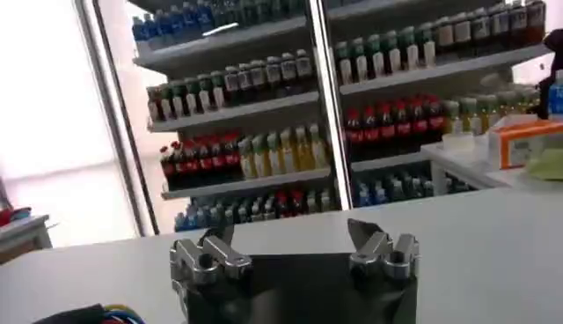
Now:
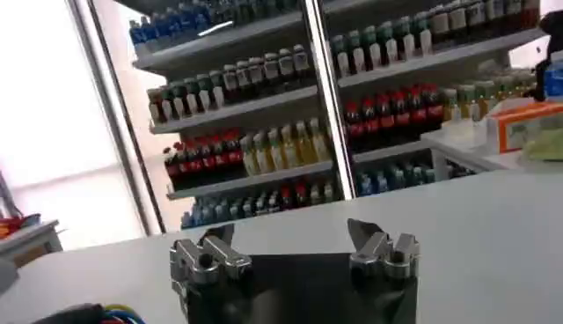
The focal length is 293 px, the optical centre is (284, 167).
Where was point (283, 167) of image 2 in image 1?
[281, 172]
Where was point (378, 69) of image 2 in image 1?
[381, 78]
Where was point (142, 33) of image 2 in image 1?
[144, 30]
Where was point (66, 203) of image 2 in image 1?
[60, 198]
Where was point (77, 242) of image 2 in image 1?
[69, 237]
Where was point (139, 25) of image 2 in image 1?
[142, 21]
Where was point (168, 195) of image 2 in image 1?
[163, 195]
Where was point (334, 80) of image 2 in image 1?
[336, 87]
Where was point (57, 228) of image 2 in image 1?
[47, 223]
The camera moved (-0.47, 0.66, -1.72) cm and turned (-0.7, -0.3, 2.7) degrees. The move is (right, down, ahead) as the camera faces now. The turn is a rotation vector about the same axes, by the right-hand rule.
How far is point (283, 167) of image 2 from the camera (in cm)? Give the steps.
Same point in image 1: (281, 172)
Lens distortion: small
With the camera's turn undone = (281, 172) rotated by (0.7, 0.3, -2.7) degrees = (283, 169)
Parallax in y = 169 - 167 = 2 px, too small to triangulate
Depth by eye: about 144.0 cm
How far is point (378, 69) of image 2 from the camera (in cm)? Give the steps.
Same point in image 1: (381, 78)
Lens distortion: small
With the camera's turn undone = (381, 78) rotated by (0.7, 0.3, -2.7) degrees = (379, 69)
Parallax in x = 379 - 378 = 1 px, too small to triangulate
Depth by eye: about 131.0 cm
